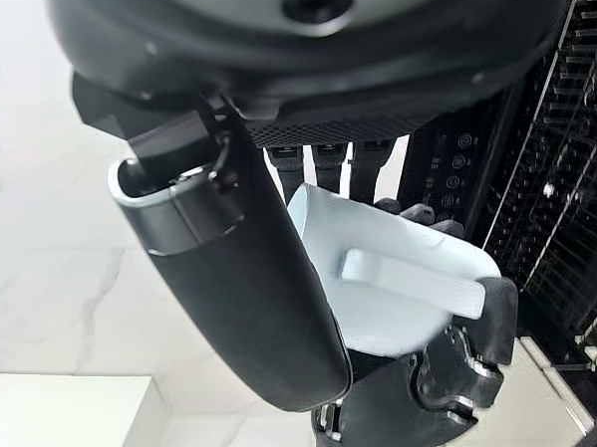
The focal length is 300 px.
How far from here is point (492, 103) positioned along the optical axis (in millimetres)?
310

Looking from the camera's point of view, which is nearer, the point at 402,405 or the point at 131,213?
the point at 131,213

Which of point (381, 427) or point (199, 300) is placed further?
point (381, 427)

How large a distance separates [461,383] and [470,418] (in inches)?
0.72

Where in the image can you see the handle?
(413,282)

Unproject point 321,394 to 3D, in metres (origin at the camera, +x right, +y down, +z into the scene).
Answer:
(0.006, 0.048, 0.084)

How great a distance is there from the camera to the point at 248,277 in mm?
61

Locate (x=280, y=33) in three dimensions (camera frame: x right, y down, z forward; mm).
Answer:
(-3, -26, 42)

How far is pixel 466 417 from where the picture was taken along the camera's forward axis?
0.434 ft

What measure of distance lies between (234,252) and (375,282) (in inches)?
3.54

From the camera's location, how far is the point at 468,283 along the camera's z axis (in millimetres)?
136

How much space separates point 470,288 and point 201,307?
0.12 m

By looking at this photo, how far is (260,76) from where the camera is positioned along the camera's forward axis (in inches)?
1.85

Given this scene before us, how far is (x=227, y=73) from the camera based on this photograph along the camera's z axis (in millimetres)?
46

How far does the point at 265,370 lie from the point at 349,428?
12.8 centimetres

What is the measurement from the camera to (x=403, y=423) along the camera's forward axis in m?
0.14

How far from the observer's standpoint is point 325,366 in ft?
0.26

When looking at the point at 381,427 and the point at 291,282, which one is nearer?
the point at 291,282
